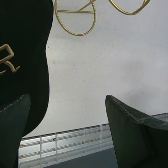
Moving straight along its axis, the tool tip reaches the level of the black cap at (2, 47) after 3.5 centimeters.
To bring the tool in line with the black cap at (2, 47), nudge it left.
